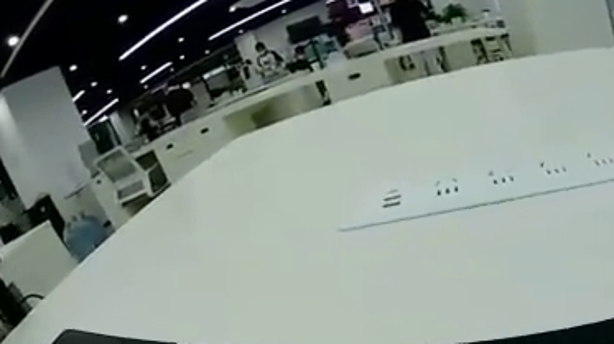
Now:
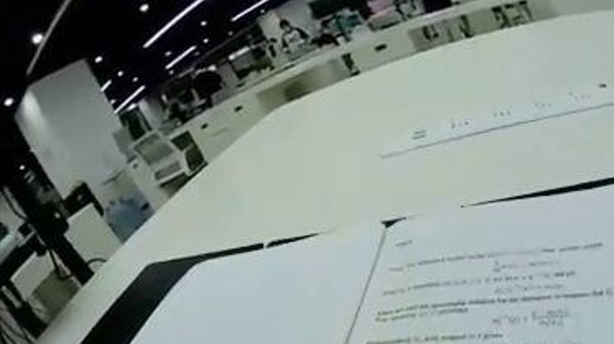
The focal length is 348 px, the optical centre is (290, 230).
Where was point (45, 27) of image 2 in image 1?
[22, 30]
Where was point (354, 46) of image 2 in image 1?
[328, 74]
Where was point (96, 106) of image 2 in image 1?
[65, 116]
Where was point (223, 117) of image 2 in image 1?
[189, 139]
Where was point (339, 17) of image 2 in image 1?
[316, 42]
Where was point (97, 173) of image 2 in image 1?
[62, 186]
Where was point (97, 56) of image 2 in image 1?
[72, 65]
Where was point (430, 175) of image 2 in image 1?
[405, 272]
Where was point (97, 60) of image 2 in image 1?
[72, 68]
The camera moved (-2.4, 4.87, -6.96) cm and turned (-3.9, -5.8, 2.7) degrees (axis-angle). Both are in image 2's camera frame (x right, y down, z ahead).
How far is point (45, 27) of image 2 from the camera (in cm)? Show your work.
Same point in image 1: (22, 30)
Lens distortion: too large to triangulate
Estimated depth: about 266.9 cm
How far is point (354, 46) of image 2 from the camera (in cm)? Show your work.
Same point in image 1: (328, 74)
Lens distortion: too large to triangulate
Estimated depth: about 196.2 cm
